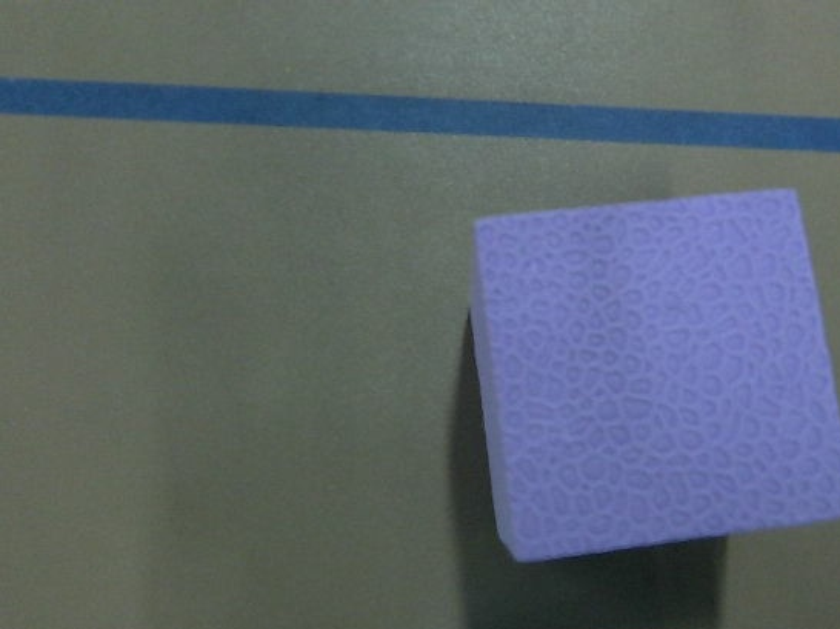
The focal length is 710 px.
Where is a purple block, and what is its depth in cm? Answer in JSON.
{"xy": [654, 362], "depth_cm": 12.5}
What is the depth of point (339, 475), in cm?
17.9
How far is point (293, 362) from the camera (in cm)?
18.2
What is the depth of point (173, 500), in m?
0.18
